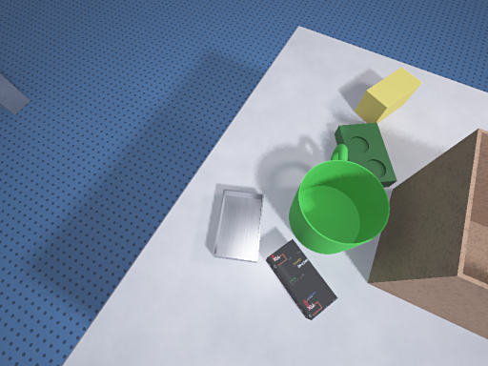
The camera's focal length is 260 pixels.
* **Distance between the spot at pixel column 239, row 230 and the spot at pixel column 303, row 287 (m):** 0.100 meters
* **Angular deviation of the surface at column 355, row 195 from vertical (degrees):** 2°
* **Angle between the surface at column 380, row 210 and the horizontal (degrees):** 90°
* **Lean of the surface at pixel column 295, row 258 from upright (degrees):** 90°
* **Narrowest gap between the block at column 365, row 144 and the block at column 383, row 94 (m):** 0.007 meters
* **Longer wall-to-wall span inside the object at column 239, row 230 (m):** 0.079 meters
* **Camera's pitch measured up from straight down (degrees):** 23°
